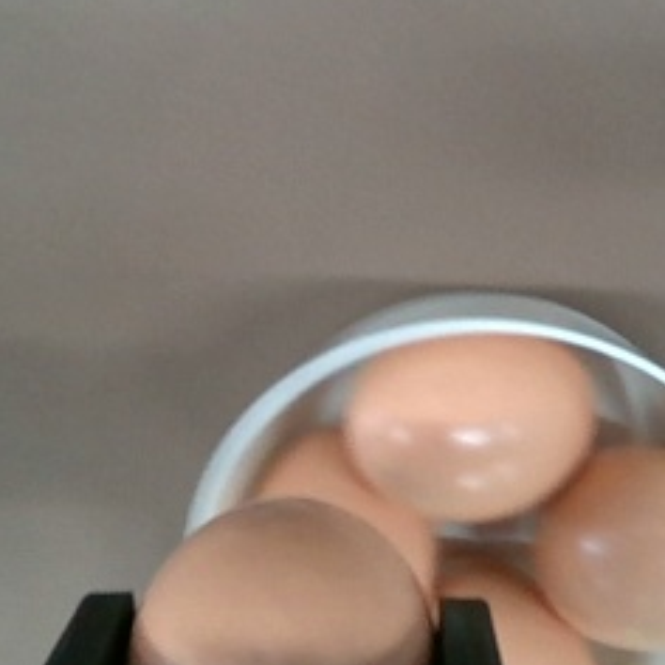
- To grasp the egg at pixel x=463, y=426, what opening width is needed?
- ~4.9 cm
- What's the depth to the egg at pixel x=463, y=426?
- ~20.7 cm
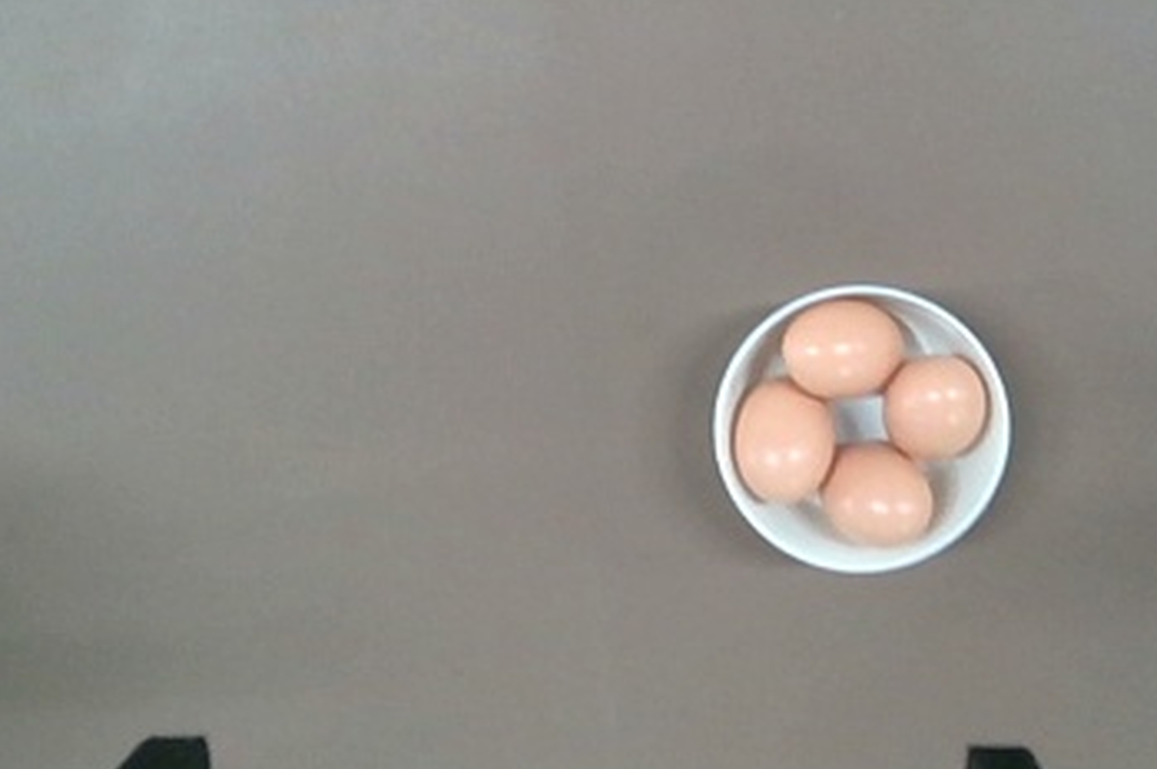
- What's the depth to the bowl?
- ~53.1 cm
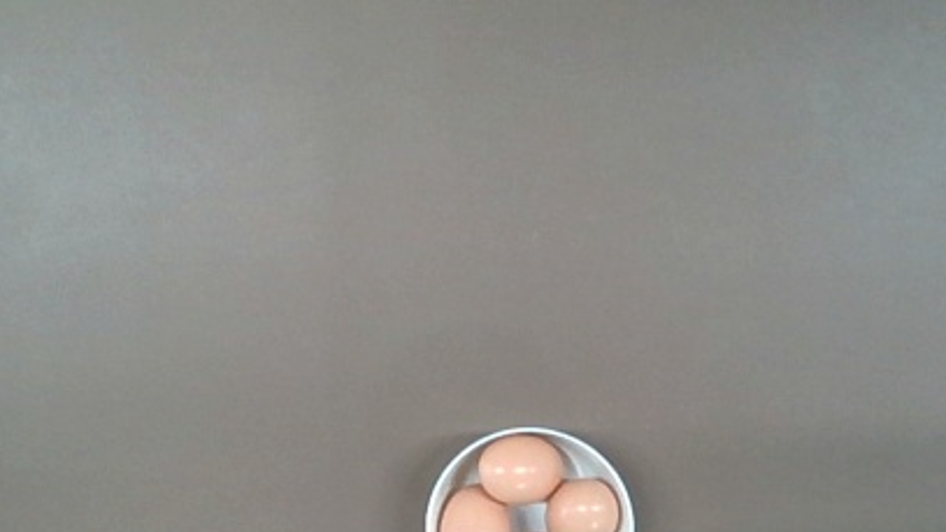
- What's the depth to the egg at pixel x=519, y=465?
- ~51.4 cm
